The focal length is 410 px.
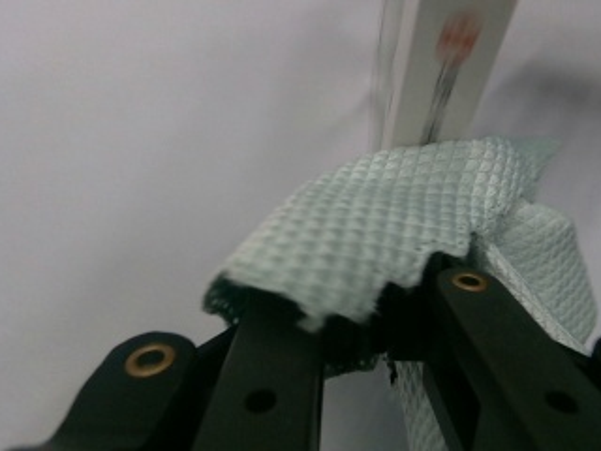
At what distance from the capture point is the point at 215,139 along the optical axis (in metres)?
0.227

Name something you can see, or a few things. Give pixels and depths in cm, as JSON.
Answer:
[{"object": "pale green waffle-weave cloth", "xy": [384, 226], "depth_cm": 8.7}]

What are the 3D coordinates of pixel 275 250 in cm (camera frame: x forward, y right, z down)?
(8.2, -0.5, 0.5)

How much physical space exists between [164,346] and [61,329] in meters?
0.120

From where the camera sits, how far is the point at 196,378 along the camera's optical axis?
0.063 m

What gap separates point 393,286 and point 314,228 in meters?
0.020

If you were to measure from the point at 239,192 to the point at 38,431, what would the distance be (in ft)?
0.396

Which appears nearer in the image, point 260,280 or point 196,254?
point 260,280

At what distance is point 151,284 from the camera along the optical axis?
17.3 cm

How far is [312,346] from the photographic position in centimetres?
6.2

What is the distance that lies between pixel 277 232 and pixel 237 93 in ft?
0.624

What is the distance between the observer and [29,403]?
0.475 feet

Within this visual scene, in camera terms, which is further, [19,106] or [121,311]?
[19,106]

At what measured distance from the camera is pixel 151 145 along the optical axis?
0.222 metres

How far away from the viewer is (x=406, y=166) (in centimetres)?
10.7

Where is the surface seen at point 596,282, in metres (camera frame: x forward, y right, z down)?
(0.181, 0.139, 0.027)

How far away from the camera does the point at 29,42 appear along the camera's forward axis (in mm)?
277
